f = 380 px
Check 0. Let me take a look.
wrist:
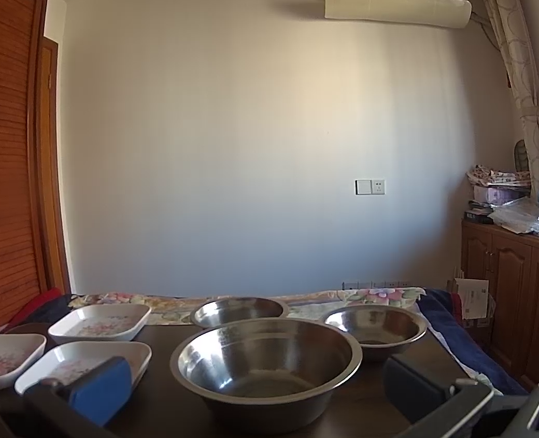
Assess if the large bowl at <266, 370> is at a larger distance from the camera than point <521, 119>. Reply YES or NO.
NO
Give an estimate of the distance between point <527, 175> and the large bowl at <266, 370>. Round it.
7 ft
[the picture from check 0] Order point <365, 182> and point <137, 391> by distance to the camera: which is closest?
point <137, 391>
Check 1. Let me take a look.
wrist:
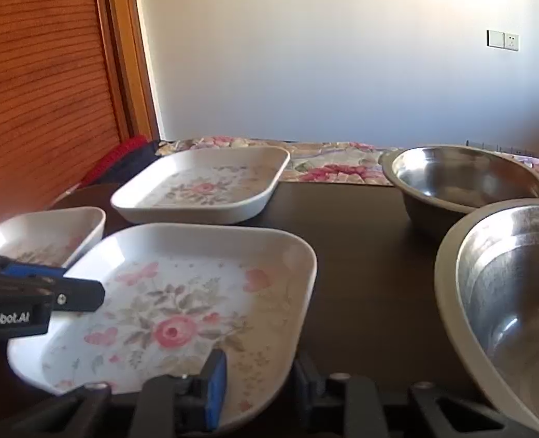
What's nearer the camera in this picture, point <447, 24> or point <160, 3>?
point <447, 24>
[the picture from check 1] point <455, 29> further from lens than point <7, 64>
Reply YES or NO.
YES
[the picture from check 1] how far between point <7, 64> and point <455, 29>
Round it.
6 ft
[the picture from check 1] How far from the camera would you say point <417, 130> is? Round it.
6 ft
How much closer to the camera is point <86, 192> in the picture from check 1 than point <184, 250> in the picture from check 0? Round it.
6 ft
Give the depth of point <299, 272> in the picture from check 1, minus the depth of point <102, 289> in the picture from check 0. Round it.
-7 ft
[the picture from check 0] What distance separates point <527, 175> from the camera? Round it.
6 ft
